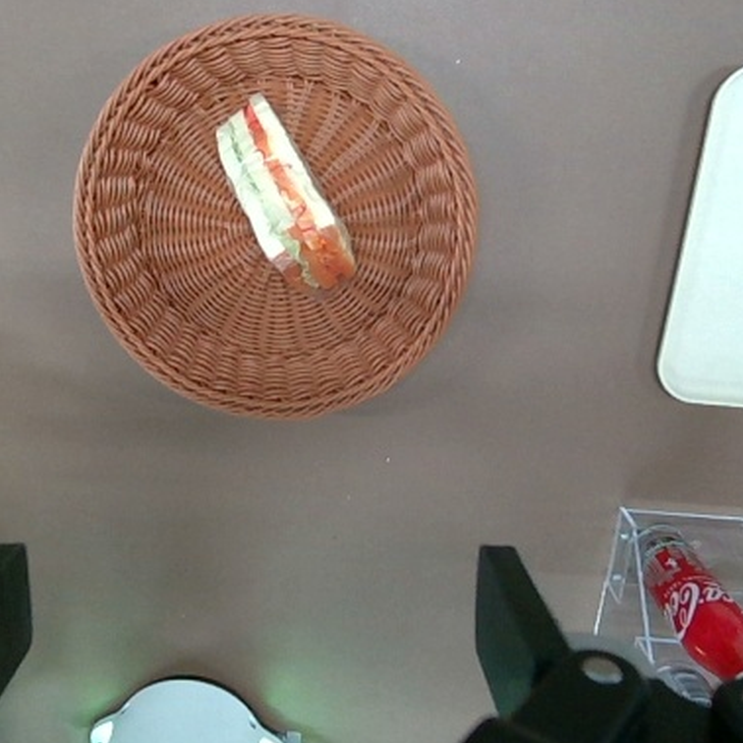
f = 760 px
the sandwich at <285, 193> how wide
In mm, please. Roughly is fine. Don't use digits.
Fifty-one millimetres
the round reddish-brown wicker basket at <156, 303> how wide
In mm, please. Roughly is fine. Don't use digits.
Two hundred ninety-three millimetres
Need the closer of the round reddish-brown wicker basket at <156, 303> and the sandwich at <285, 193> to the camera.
The sandwich
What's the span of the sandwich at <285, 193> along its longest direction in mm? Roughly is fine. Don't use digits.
One hundred forty-eight millimetres
